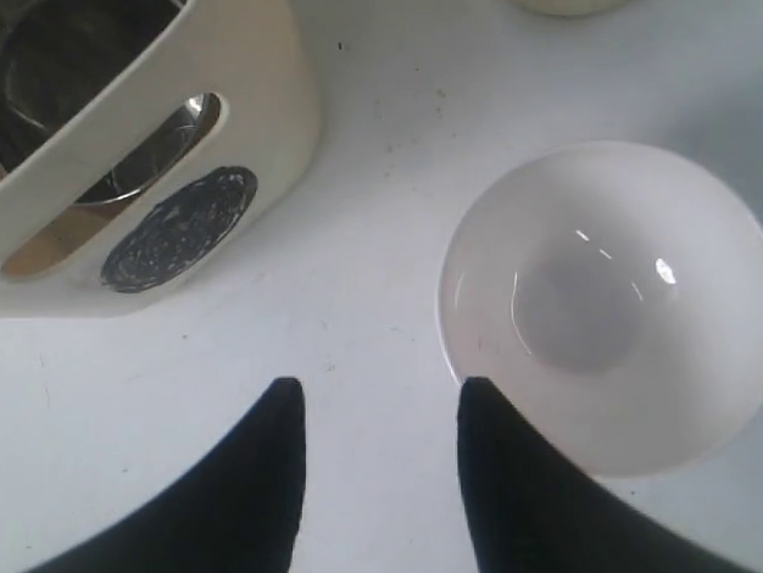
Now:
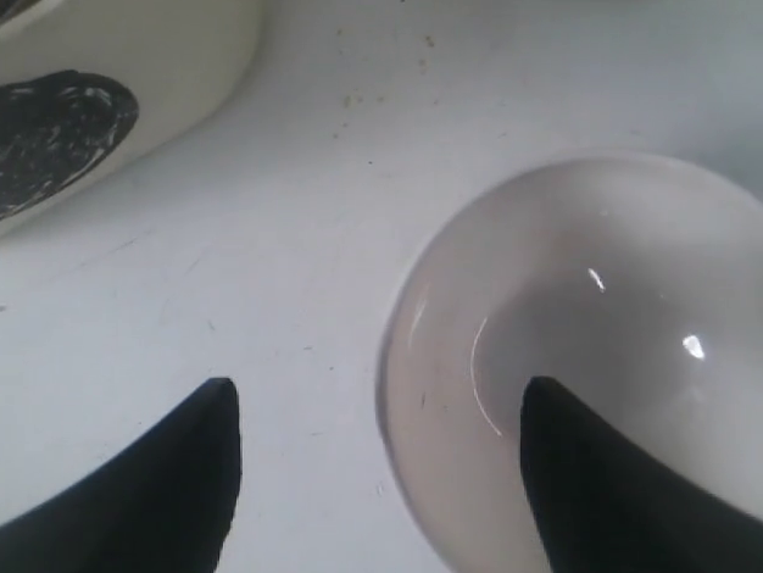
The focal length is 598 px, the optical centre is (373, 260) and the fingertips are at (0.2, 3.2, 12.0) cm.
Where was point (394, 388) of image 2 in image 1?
[455, 338]
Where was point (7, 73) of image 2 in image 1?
[191, 176]
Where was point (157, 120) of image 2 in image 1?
[268, 188]
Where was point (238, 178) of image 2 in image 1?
[324, 218]
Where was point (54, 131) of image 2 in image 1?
[212, 206]
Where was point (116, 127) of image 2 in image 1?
[245, 197]
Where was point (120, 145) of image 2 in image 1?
[248, 209]
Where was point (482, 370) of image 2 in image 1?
[520, 315]
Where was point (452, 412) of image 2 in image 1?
[503, 349]
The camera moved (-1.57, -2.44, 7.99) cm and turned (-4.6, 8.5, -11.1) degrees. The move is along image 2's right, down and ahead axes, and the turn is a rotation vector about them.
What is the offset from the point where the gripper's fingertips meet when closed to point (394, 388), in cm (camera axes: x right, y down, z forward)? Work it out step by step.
In image 1: (455, 338)
Lens distortion: small
With the camera's turn undone = (455, 338) rotated by (4.6, -8.5, 11.1) degrees = (354, 295)
Disparity in y = 295 - 388 = -93 px
Pixels from centre = 295 - 260 = 35 px
Depth = (focal length * move down - pixels from centre * move ahead) / disparity = (598 * (-2.44) - 35 * 7.99) / (-93) = (-1459.12 - 279.65) / (-93) = -1738.77 / (-93) = 18.7 cm
Right of the camera = (x - centre x) * depth / focal length = (394 - 373) * 18.7 / 598 = 0.7 cm
Down from the camera = (y - centre y) * depth / focal length = (388 - 260) * 18.7 / 598 = 4.0 cm
Offset = (right, down, depth) - fingertips = (0.7, 4.0, 18.7) - (0.2, 3.2, 12.0) = (0.5, 0.8, 6.7) cm
Would the fingertips close on that exact spot? no
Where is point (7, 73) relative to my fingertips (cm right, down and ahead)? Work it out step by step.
In image 1: (191, 176)
Lens distortion: small
With the camera's turn undone = (191, 176) rotated by (4.6, -8.5, 11.1) degrees = (111, 75)
Disparity in x = 111 - 7 = 104 px
Pixels from centre = 111 - 373 = -262 px
Depth = (focal length * move right - pixels from centre * move ahead) / disparity = (598 * (-1.57) - (-262) * 7.99) / 104 = (-938.86 - (-2093.38)) / 104 = 1154.52 / 104 = 11.1 cm
Right of the camera = (x - centre x) * depth / focal length = (7 - 373) * 11.1 / 598 = -6.8 cm
Down from the camera = (y - centre y) * depth / focal length = (73 - 260) * 11.1 / 598 = -3.5 cm
Offset = (right, down, depth) - fingertips = (-6.8, -3.5, 11.1) - (0.2, 3.2, 12.0) = (-7.0, -6.7, -0.9) cm
Would the fingertips close on that exact spot? no
